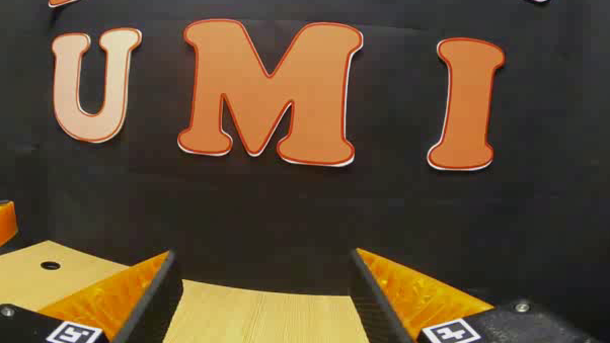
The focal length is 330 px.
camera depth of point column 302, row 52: 539 millimetres
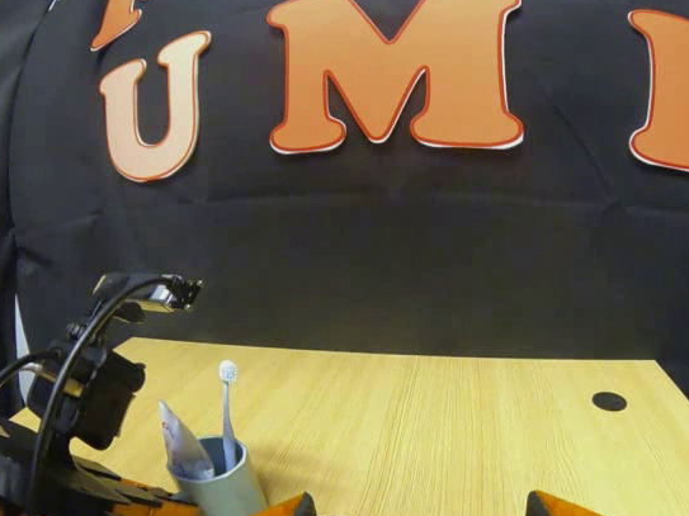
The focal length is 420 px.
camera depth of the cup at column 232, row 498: 260 millimetres
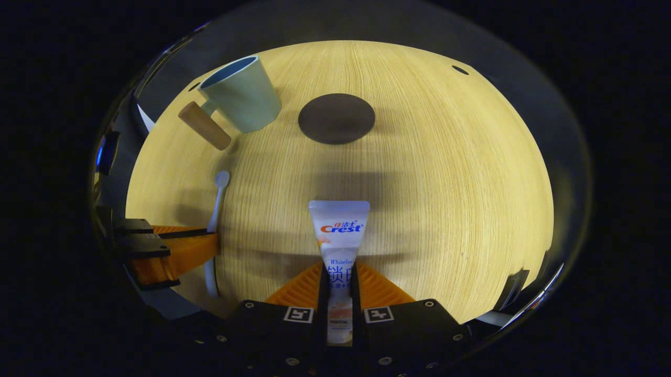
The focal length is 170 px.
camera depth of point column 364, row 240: 153 millimetres
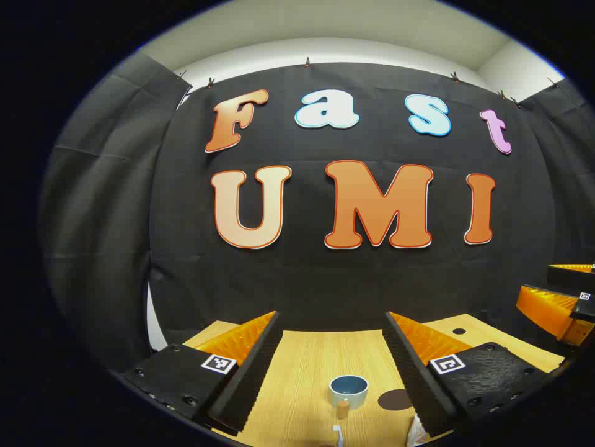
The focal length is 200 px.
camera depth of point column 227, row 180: 629 millimetres
